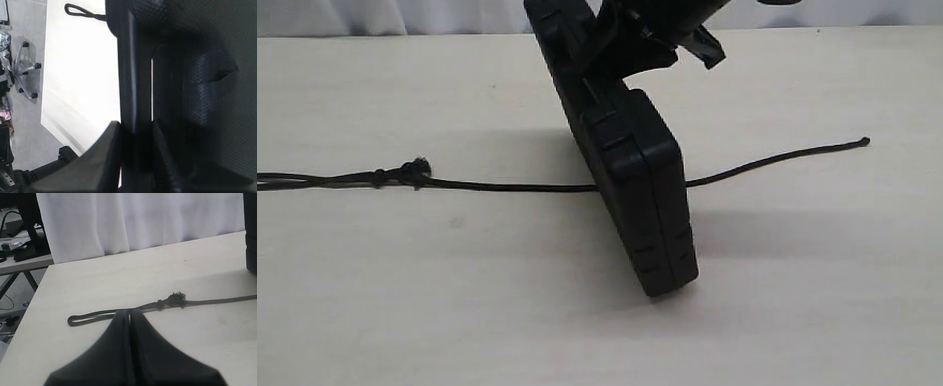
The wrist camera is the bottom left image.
In order to align with the knot @ (174,299), should the arm translate left or right? right
Estimate the camera's range to the knot @ (174,299). (in millimetres) Number only. 430
